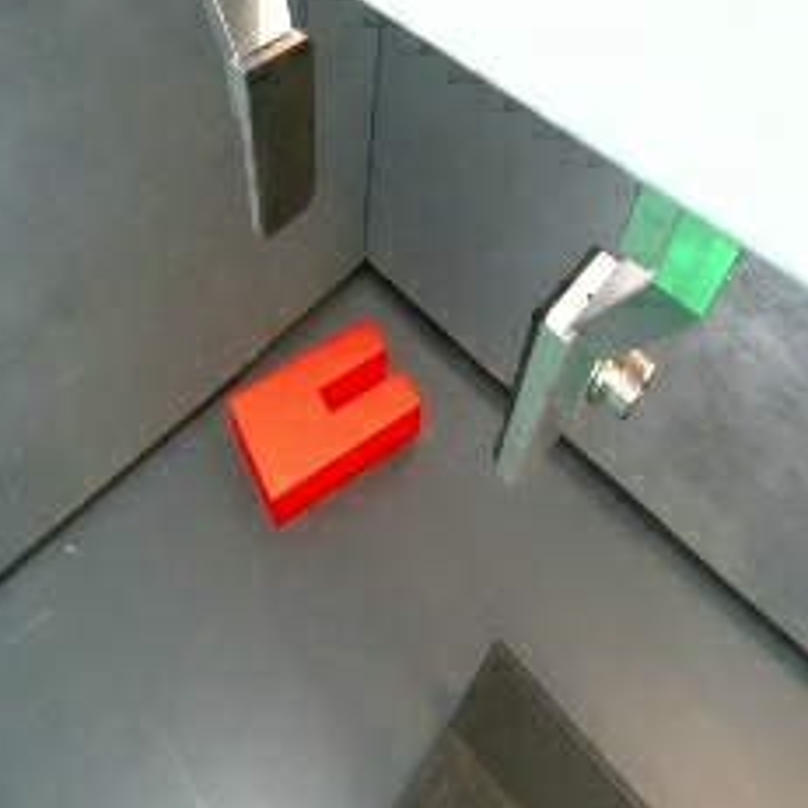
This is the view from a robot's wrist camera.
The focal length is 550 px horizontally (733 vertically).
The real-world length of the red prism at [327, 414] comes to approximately 9.7 cm.
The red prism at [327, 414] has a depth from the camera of 32.5 cm.
